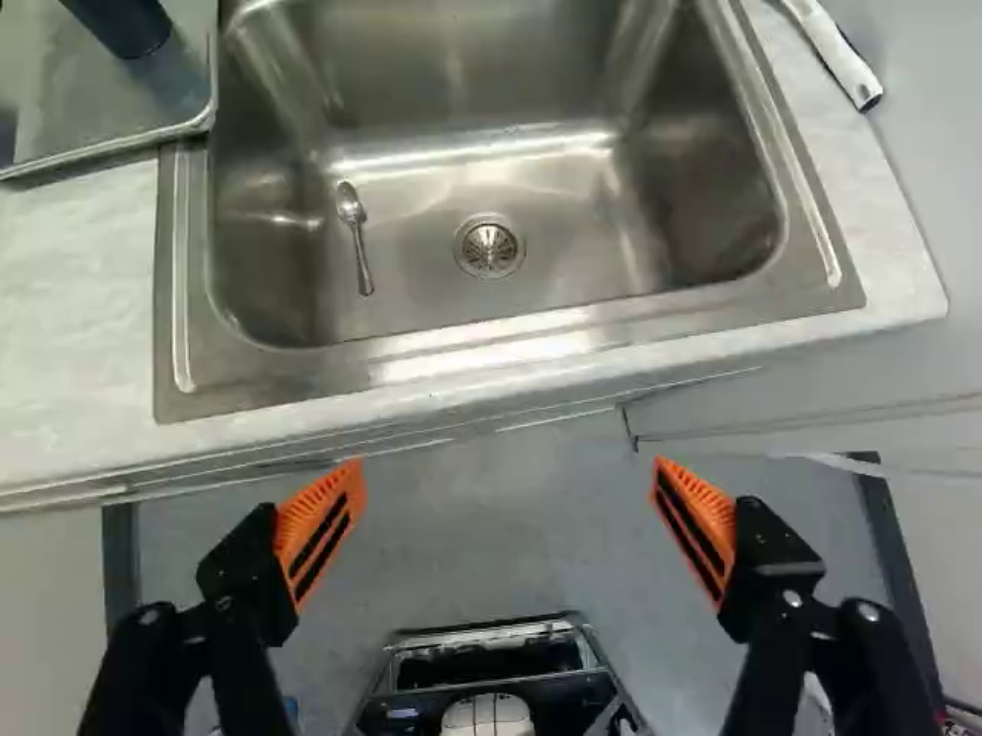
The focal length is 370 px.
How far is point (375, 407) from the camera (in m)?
0.307
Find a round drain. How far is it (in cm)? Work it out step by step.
Pixel: (488, 253)
Opposite edges: (464, 226), (509, 274)
Size in pixels = √((509 − 464)² + (274 − 226)²) = 66 px
True size ≈ 10.4 cm
Depth = focal length × true size ÷ size in pixels = 370 × 10.4 ÷ 66 = 58.3 cm
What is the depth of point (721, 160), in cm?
41.1
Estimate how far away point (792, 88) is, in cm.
37.7
